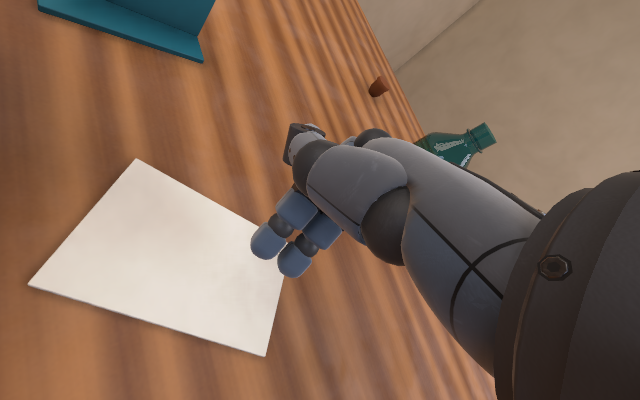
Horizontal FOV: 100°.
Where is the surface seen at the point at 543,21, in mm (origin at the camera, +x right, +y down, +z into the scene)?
(1874, -1497, 2281)

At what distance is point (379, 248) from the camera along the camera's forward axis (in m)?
0.073

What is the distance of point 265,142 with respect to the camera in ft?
0.823

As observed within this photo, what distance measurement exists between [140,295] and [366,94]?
17.79 inches

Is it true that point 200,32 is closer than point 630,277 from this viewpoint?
No

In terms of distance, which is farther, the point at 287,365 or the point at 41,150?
the point at 287,365

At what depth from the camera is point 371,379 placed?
8.63 inches

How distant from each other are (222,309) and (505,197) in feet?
0.507

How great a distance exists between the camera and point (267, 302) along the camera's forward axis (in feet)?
0.597

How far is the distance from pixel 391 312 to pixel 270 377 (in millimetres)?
148

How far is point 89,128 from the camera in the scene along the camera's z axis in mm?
155

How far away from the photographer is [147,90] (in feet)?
0.625

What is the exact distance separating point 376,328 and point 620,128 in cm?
289.3

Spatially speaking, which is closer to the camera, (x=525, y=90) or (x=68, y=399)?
(x=68, y=399)

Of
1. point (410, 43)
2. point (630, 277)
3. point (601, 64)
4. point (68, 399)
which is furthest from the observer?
point (410, 43)

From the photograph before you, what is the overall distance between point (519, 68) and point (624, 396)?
3.169 metres

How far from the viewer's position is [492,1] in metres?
2.508

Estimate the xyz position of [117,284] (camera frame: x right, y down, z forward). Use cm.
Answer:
(-9.8, 4.1, 13.2)

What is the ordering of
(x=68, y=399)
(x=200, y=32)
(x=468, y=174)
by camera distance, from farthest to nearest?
(x=200, y=32)
(x=68, y=399)
(x=468, y=174)

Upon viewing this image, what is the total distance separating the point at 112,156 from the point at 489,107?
308.1 centimetres

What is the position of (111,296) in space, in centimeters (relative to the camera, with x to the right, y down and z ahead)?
(-9.9, 4.6, 12.9)

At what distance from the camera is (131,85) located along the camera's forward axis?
7.24 inches

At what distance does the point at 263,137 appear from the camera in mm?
252
